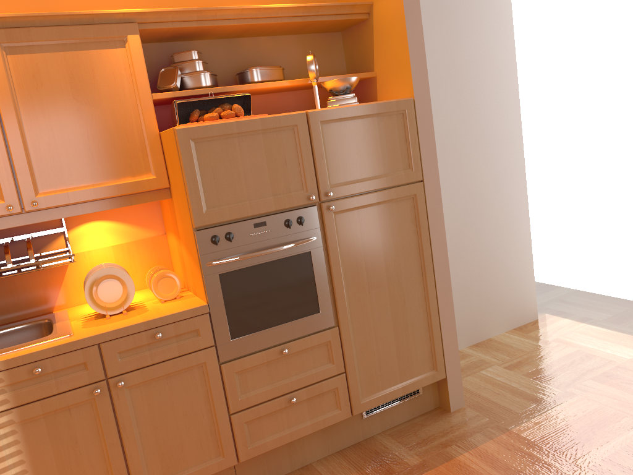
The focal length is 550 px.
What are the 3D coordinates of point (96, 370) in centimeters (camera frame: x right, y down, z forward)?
(-86, 52, 214)

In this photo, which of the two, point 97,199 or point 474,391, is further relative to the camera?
point 474,391

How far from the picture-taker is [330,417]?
2.65 meters

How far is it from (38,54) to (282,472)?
215 centimetres

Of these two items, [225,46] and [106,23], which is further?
[225,46]

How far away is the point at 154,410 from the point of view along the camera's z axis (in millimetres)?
2268

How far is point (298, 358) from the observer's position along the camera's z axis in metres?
2.55

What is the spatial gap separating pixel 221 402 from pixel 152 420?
0.96 feet

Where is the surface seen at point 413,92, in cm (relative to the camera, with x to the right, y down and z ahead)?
(48, -72, 270)

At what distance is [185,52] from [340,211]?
1051mm

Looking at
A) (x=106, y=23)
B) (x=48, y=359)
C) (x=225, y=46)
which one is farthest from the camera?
(x=225, y=46)

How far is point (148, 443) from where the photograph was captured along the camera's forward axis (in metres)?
2.27

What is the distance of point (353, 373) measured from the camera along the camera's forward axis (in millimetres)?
2687

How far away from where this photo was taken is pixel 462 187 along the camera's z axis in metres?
3.68

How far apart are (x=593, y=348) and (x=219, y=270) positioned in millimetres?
2540

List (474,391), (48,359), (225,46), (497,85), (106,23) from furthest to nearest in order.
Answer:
1. (497,85)
2. (474,391)
3. (225,46)
4. (106,23)
5. (48,359)

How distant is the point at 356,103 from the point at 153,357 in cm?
146

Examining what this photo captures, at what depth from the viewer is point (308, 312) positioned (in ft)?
8.37

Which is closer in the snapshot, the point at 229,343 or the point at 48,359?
the point at 48,359

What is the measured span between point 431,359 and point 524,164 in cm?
177

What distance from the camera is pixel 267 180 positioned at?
94.7 inches

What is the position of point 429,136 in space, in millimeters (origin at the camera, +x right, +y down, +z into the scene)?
(570, -511, 2771)

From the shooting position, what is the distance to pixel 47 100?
223 centimetres
